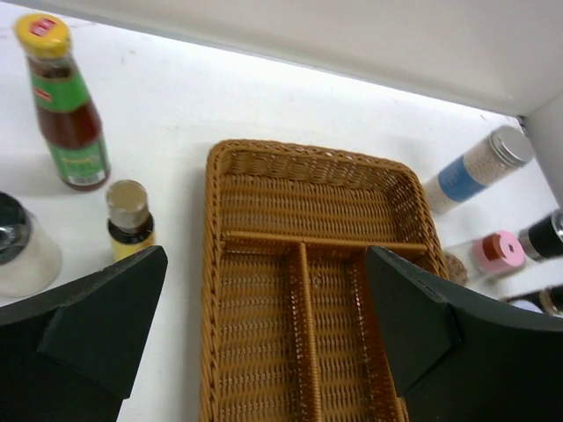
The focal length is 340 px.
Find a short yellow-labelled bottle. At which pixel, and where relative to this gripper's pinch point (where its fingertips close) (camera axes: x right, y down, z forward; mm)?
(130, 220), offset (-101, -13, 100)

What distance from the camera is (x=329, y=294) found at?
1.376 ft

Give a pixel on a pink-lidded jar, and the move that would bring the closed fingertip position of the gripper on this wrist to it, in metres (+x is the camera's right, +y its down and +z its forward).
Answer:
[497, 253], offset (0.267, 0.028, 0.251)

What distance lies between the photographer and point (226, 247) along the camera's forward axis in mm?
378

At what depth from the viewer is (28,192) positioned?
37.0 centimetres

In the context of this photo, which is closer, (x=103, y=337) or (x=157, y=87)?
(x=103, y=337)

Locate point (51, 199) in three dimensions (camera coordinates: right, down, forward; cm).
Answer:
(-24.6, -1.9, 37.4)

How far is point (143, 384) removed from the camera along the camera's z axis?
32.7 cm

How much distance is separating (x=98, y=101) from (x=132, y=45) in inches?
4.74

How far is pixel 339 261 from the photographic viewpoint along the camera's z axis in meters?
0.438

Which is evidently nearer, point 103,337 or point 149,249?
point 103,337

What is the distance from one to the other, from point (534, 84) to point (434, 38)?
11.33 inches

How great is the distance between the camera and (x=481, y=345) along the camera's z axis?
0.066 m

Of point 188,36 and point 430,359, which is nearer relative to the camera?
point 430,359

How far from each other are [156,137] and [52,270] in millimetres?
205

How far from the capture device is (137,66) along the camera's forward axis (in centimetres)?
48.9

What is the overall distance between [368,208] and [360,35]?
0.309 m

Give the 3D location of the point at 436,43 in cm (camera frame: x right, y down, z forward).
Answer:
(28.6, -30.5, 60.1)

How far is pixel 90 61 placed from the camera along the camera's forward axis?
46.8 cm
